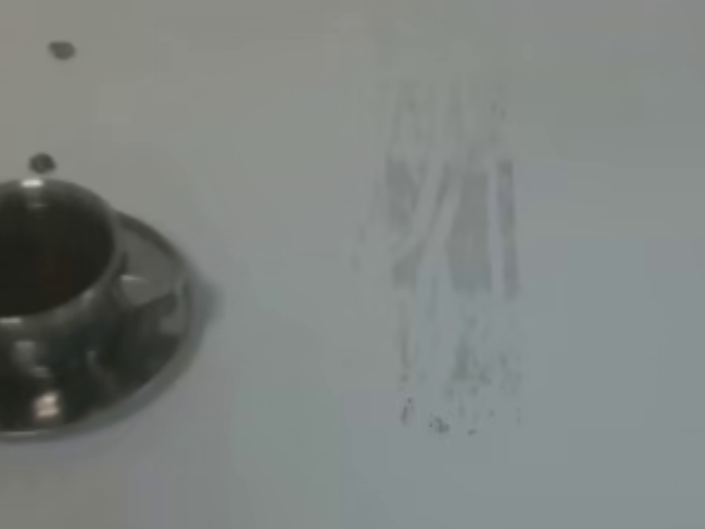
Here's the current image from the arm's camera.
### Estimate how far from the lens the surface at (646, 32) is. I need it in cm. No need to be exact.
Roughly 56 cm

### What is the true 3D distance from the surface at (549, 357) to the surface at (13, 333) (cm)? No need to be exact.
Roughly 16 cm

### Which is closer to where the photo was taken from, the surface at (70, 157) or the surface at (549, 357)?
The surface at (549, 357)

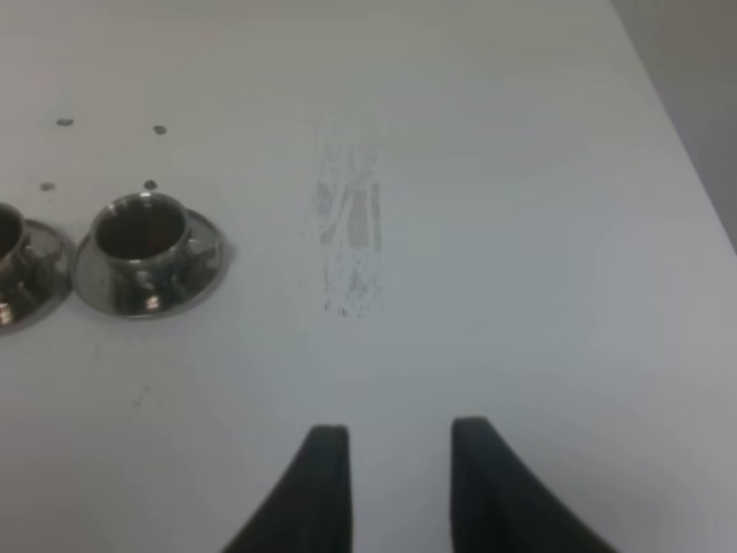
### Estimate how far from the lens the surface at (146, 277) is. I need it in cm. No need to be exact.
Roughly 42 cm

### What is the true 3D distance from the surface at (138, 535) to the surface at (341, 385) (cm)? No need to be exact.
Roughly 29 cm

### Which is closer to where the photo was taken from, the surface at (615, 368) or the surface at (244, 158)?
The surface at (615, 368)

